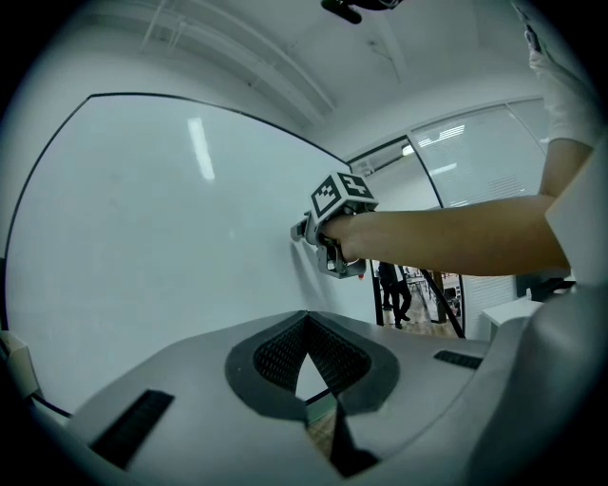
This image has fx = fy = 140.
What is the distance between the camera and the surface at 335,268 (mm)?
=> Looks like 234 mm.
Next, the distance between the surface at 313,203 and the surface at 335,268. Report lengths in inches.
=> About 4.5 in.
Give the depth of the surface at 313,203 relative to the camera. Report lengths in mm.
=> Roughly 233 mm from the viewpoint.
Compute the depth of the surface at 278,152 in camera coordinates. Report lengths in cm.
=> 42.3 cm or so.
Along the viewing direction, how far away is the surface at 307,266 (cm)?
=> 37.5 cm from the camera.
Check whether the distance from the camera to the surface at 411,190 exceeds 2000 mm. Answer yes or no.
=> yes
